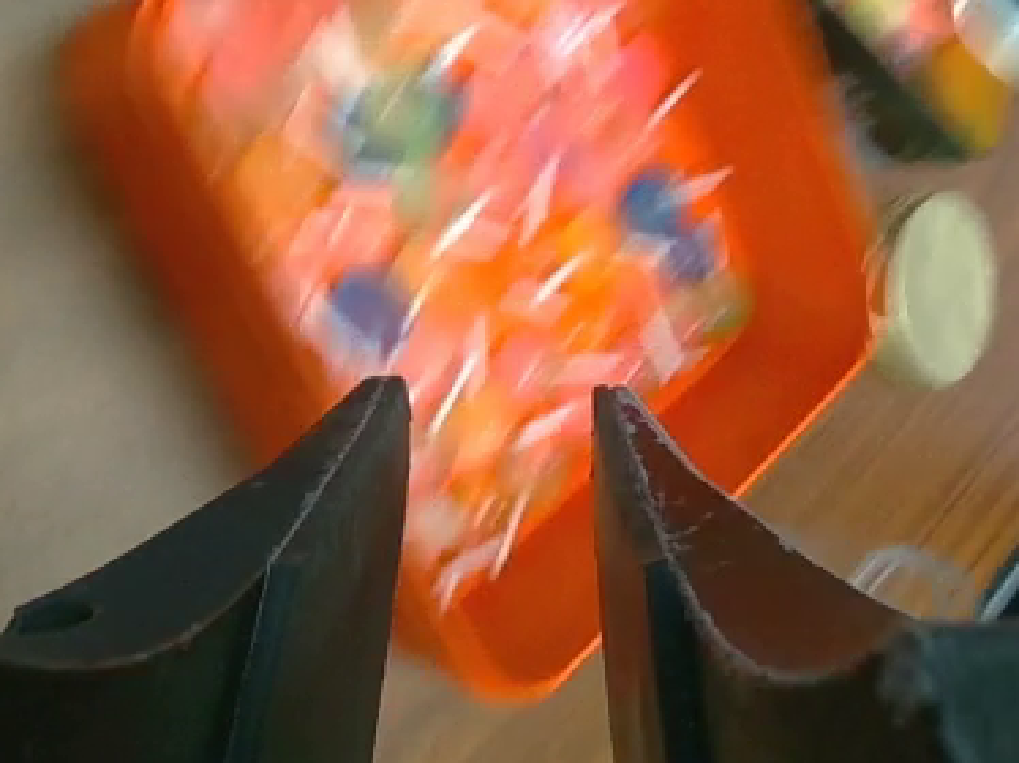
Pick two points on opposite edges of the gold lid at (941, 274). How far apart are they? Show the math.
Real size ≈ 8.5 cm
Edge pixels: (929, 388), (950, 193)
Size in pixels = √((950 - 929)² + (388 - 193)²) = 196 px
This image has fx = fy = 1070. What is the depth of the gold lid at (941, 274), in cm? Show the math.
Depth = focal length × real size / size in pixels = 1070 × 8.5 / 196 = 46.4 cm
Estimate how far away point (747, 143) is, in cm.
35.2
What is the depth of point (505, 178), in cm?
31.5
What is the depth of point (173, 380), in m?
0.252
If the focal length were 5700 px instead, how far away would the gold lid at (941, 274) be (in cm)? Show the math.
Depth = focal length × real size / size in pixels = 5700 × 8.5 / 196 = 247.2 cm
